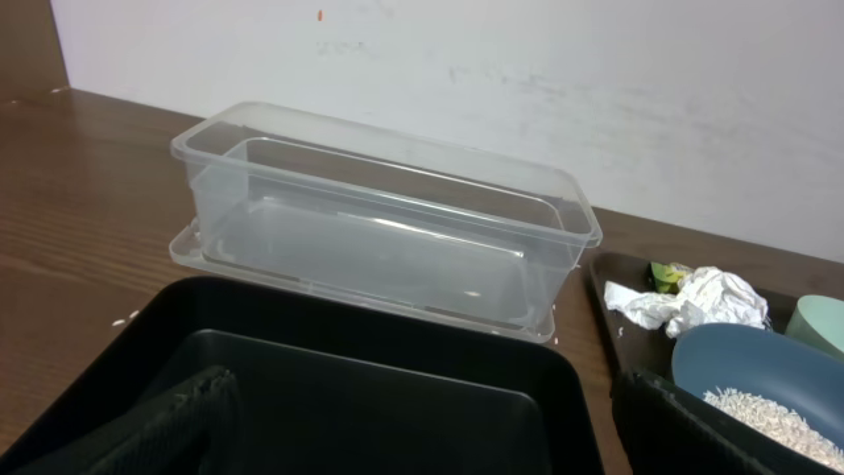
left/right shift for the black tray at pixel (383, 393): 1.1 inches left
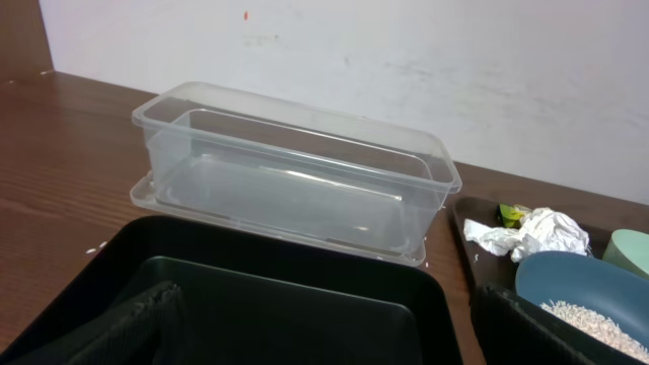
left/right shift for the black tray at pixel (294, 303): 1.1 inches left
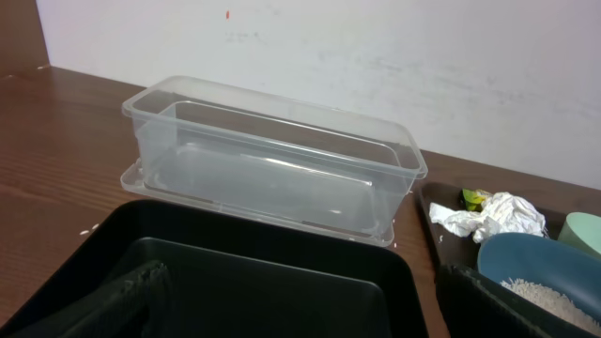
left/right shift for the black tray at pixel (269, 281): 1.2 inches left
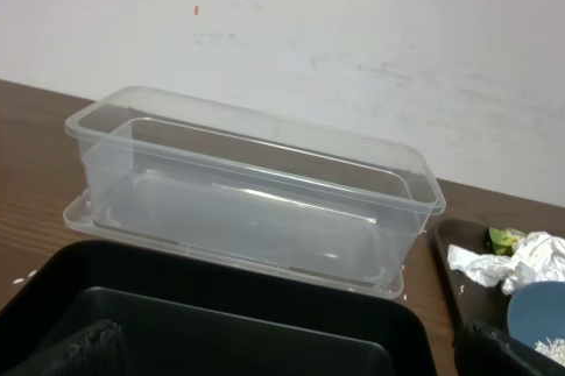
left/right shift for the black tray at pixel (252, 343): 1.1 inches left
